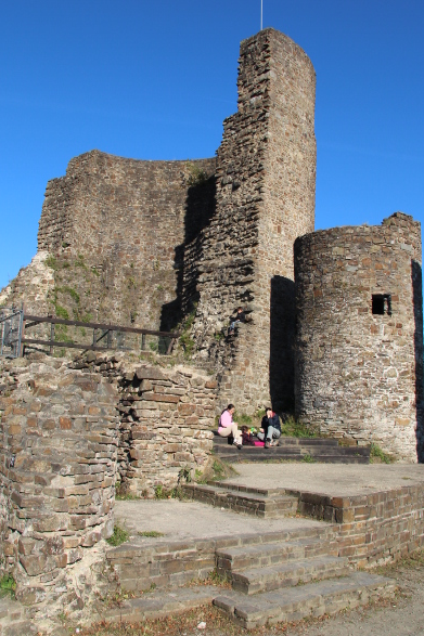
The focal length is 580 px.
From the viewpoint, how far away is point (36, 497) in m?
5.25

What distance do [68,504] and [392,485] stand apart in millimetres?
6616

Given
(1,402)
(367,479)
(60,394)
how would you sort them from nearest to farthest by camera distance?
(60,394), (1,402), (367,479)

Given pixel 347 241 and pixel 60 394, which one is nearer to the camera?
pixel 60 394

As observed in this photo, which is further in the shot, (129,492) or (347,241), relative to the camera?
(347,241)

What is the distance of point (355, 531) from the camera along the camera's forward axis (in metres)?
8.09

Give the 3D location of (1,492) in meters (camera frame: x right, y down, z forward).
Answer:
(-2.13, 1.76, 5.95)

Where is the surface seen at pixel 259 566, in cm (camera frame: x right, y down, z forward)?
(53, 274, 652)

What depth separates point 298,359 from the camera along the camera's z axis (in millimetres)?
16058

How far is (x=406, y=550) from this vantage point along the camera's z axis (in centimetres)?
955

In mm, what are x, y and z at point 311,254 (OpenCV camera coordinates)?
(2779, -1785, 16202)

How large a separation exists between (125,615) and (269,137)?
48.3ft

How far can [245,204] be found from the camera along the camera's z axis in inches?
684

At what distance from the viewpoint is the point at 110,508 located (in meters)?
5.91

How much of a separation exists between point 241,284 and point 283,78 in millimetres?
6819

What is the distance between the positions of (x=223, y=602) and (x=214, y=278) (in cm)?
1244

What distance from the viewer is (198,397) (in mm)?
9960

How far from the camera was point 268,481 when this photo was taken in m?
10.1

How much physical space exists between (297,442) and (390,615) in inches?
330

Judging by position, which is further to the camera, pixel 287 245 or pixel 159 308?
pixel 159 308

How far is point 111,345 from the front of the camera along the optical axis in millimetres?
17785

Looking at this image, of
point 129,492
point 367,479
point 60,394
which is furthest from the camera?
point 367,479

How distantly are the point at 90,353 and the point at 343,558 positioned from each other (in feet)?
18.9
